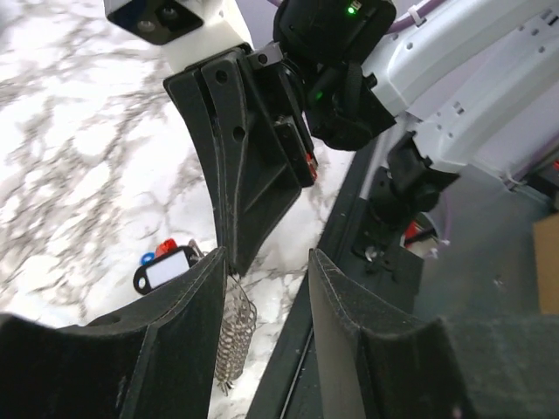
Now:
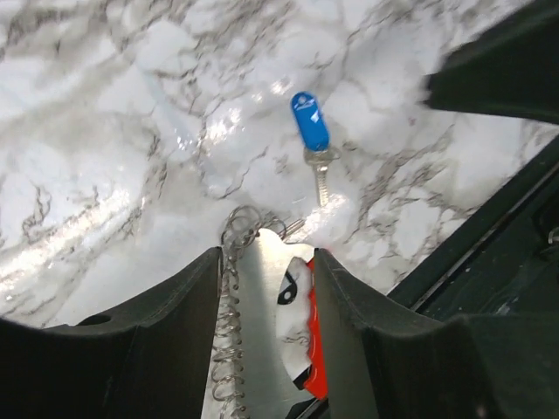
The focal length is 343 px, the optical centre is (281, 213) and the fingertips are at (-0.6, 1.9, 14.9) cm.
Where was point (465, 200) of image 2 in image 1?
[296, 263]
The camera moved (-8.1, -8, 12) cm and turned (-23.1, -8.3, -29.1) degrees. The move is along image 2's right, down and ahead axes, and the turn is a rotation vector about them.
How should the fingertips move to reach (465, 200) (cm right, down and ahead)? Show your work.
Same point in image 1: (296, 263)
Lens distortion: small
Corrected for the turn = (296, 263) rotated by (23.1, 8.3, 29.1) degrees = (354, 142)
Shift in x = 354 - 465 = -111 px
Pixels from centre = 354 - 281 = 73 px
Depth = (focal length × move right - pixels from centre × move ahead) / shift = (343 × (-8.1) - 73 × 12) / (-111) = (-2778.3 - 876) / (-111) = -3654.3 / (-111) = 32.9 cm
Right of the camera ≈ 17.8 cm
Down from the camera ≈ -1.3 cm
From the fingertips = (right, down, depth) - fingertips = (17.8, -1.3, 32.9) - (-0.6, 1.9, 14.9) = (18.4, -3.2, 18.0) cm
Between the fingers? no
